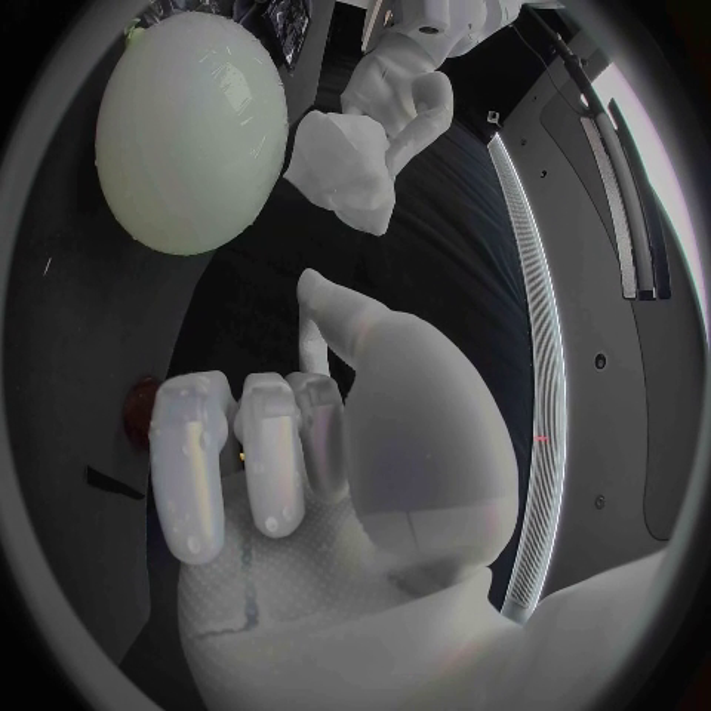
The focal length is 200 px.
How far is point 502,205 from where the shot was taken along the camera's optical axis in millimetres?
1336

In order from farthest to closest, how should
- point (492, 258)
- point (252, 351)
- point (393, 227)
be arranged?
point (492, 258) > point (393, 227) > point (252, 351)

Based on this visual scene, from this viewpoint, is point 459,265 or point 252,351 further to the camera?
point 459,265

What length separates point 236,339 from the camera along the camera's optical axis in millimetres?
538

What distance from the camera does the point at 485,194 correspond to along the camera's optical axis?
122.8 centimetres

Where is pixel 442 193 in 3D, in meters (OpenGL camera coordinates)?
(0.566, 0.796, -0.993)

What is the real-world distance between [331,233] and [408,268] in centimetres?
34.6

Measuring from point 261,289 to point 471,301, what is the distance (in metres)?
0.987

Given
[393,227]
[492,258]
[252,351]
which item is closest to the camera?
[252,351]

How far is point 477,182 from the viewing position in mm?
1224

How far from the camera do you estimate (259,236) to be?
598 millimetres

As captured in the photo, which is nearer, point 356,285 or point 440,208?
point 356,285

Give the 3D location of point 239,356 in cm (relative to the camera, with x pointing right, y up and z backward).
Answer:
(-32.8, -0.3, -53.5)

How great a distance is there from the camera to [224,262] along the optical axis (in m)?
0.549

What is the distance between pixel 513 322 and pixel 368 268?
3.567 feet

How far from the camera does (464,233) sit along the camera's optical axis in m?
1.004

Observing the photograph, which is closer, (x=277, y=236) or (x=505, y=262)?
(x=277, y=236)

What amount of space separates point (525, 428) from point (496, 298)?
69.3 cm

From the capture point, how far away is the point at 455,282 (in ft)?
2.945

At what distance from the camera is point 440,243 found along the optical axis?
0.903 metres

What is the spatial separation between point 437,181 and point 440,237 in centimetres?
40.3

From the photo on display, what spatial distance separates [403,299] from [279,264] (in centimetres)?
47.8

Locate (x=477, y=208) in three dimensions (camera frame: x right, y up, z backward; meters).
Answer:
(0.936, 0.863, -1.130)
